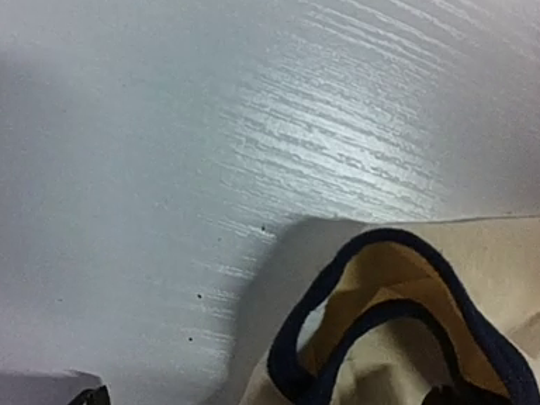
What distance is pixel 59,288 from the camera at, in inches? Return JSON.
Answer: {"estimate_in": 3.6}
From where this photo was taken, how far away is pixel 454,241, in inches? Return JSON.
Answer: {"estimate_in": 4.2}
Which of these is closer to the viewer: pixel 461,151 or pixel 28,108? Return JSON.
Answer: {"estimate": "pixel 28,108"}
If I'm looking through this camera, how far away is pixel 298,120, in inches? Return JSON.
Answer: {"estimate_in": 3.9}
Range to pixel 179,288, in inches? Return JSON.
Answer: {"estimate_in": 3.9}
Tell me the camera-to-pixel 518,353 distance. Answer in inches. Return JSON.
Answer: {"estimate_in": 3.3}
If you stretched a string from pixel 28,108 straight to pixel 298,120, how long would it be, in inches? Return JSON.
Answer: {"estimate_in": 2.2}
